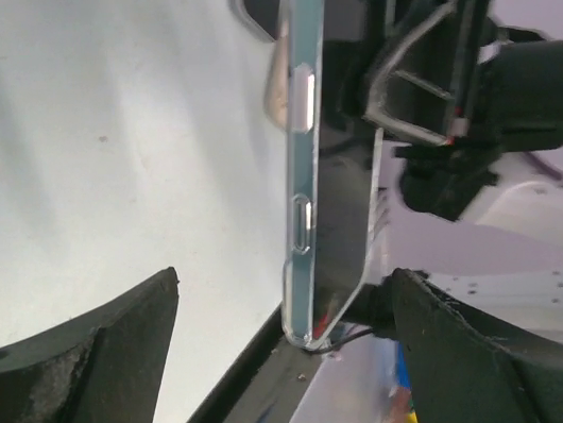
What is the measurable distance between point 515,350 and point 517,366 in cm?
1.1

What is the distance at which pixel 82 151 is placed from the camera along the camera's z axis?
0.833 ft

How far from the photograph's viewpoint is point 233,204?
0.395 meters

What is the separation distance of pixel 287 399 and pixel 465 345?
1.589ft

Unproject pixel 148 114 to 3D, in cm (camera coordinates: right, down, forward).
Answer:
(-9.4, -6.9, 29.7)

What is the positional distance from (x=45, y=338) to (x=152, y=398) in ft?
0.143

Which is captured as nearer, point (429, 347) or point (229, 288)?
point (429, 347)

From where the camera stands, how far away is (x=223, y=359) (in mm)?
397

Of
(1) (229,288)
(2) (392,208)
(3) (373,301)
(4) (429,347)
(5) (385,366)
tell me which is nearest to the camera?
(4) (429,347)

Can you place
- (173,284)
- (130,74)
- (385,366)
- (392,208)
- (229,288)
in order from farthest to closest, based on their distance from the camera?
(385,366), (392,208), (229,288), (130,74), (173,284)

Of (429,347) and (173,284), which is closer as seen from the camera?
(429,347)

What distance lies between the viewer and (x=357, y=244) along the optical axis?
0.180m

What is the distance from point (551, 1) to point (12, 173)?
72.5cm

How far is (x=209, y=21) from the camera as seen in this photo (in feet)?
1.140

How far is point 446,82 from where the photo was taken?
20.7 cm

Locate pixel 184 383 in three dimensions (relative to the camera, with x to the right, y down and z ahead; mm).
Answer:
(-83, 147, 349)

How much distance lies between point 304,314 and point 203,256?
224mm

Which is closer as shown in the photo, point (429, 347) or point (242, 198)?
point (429, 347)

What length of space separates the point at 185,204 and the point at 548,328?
1.272ft

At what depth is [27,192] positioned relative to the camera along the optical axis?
226 mm

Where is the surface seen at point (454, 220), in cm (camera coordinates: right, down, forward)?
(14.5, 0.8, 34.4)

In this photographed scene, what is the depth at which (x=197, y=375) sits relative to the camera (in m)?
0.362

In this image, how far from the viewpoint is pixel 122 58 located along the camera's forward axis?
0.901ft
